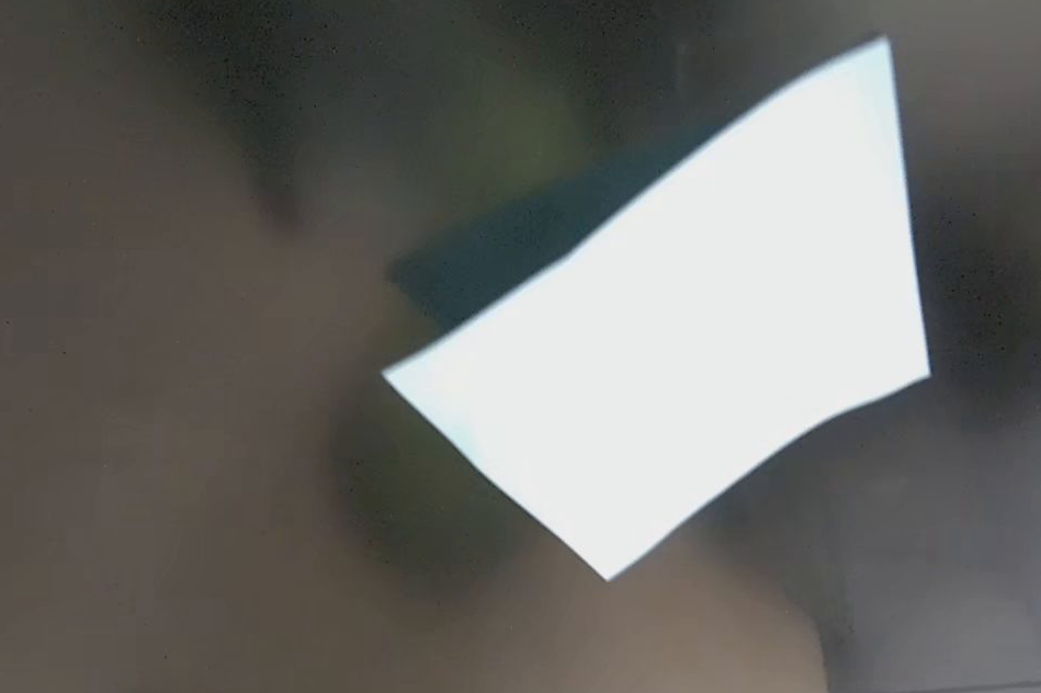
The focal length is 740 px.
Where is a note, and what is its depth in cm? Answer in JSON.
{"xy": [681, 322], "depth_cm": 12.5}
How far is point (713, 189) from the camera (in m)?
0.107
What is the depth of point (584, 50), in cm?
9.0
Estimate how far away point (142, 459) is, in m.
0.134
